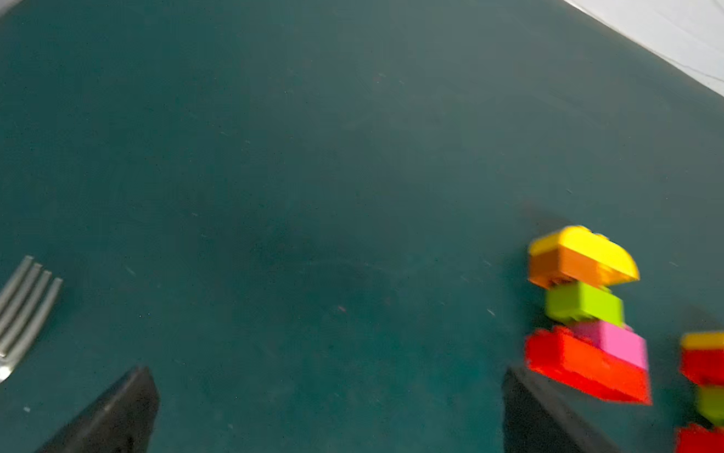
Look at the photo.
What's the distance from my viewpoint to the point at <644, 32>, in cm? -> Roughly 43.1 cm.
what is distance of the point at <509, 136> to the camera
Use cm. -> Its depth is about 32.9 cm.
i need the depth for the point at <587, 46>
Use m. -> It's 0.411 m away.
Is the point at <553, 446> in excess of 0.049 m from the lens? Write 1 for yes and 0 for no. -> 1
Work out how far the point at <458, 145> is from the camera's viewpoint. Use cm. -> I'd say 30.8 cm.
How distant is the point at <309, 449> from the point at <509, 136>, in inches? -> roughly 10.7 in
